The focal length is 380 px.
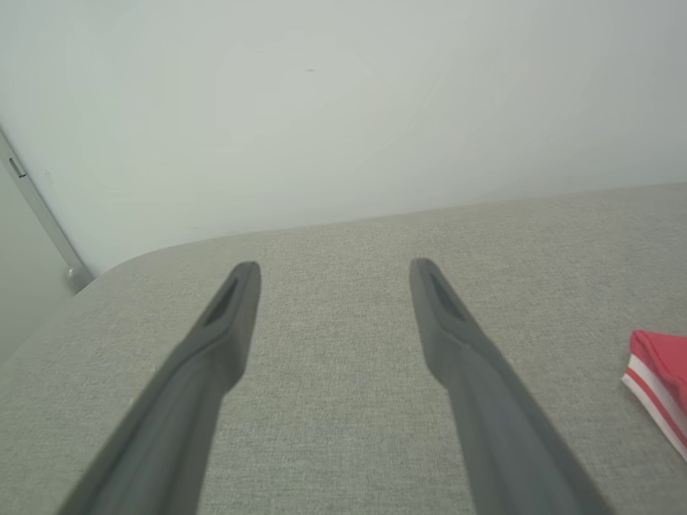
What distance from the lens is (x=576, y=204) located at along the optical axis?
388 mm

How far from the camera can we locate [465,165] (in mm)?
588

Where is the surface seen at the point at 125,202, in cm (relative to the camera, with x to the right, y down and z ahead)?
(-40.6, -10.3, 70.4)

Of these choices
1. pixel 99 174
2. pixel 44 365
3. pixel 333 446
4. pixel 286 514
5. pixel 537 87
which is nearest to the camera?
pixel 286 514

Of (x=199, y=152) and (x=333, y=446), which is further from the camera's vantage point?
(x=199, y=152)

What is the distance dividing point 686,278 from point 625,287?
0.045 m

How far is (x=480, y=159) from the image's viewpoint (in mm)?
580

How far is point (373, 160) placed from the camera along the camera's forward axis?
1.973 ft

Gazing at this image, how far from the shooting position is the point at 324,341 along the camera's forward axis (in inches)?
10.92

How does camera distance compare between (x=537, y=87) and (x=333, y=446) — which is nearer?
(x=333, y=446)

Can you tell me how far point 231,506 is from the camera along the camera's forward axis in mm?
194

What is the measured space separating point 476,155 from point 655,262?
34.3cm

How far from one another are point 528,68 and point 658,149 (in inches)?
9.74

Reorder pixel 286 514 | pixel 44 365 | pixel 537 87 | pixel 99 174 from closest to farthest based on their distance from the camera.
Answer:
pixel 286 514 → pixel 44 365 → pixel 537 87 → pixel 99 174

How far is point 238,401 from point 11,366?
268 mm

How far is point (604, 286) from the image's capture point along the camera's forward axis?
0.878ft

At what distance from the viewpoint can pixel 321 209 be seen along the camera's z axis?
0.660m

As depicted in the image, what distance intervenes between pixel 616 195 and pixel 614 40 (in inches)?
9.75

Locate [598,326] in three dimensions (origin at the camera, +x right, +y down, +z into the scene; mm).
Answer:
(166, 45, 238)

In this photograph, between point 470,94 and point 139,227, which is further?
point 139,227

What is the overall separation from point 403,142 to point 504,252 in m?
0.310

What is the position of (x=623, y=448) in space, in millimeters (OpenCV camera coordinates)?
(137, 94, 178)

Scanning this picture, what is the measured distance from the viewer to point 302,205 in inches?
26.05
